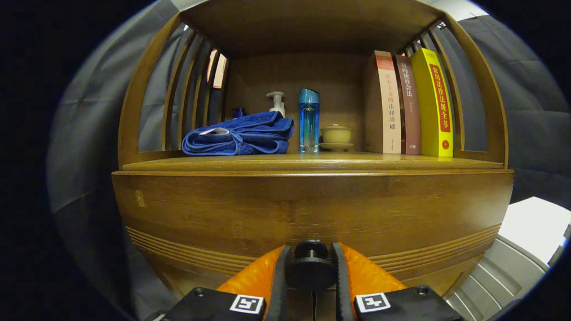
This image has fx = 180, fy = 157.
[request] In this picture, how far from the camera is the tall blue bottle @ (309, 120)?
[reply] Approx. 47.0cm.
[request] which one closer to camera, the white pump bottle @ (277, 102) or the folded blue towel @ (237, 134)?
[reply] The folded blue towel.
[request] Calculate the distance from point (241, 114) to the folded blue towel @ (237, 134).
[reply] Approx. 26.6cm.
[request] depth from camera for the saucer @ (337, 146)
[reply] Approx. 43.5cm.
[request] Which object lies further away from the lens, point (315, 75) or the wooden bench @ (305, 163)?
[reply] Point (315, 75).
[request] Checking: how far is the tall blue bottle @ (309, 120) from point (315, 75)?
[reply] Approx. 19.3cm.
